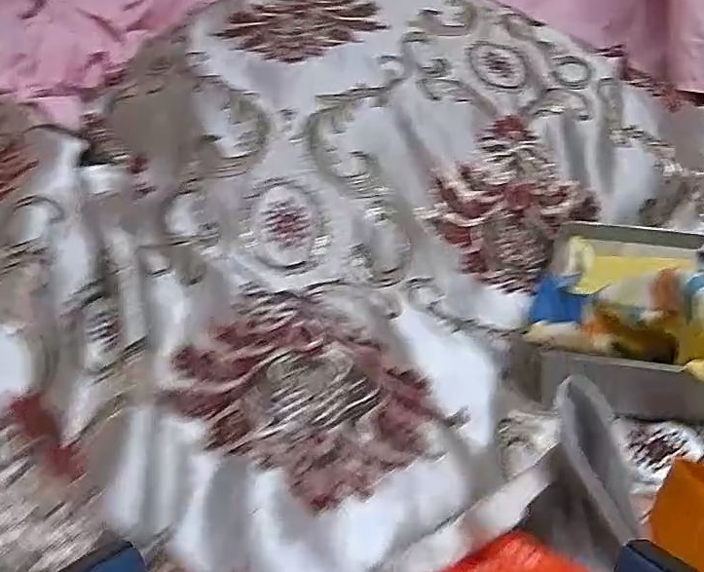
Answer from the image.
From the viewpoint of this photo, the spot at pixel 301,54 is 65.2 cm away.
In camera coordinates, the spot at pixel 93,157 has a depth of 54.4 cm.
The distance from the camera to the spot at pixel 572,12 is 98.2 cm.
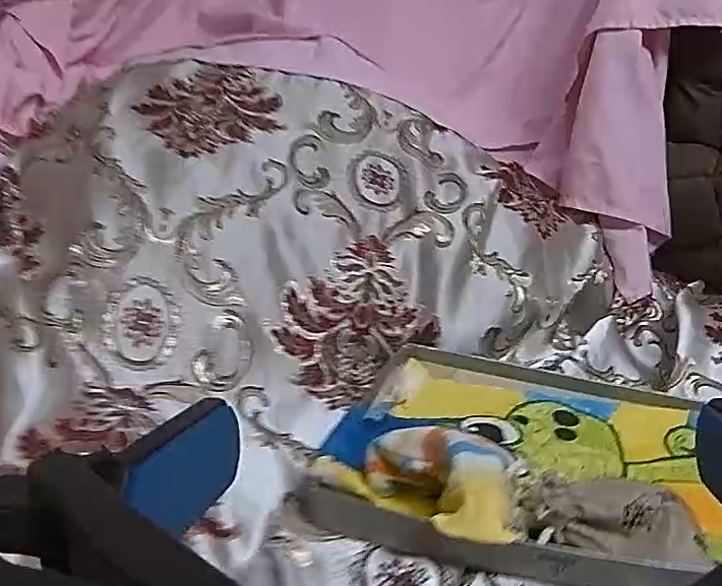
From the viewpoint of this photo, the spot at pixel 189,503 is 12.6 cm away.
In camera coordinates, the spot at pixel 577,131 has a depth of 88.4 cm.
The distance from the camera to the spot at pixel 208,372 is 62.8 cm.
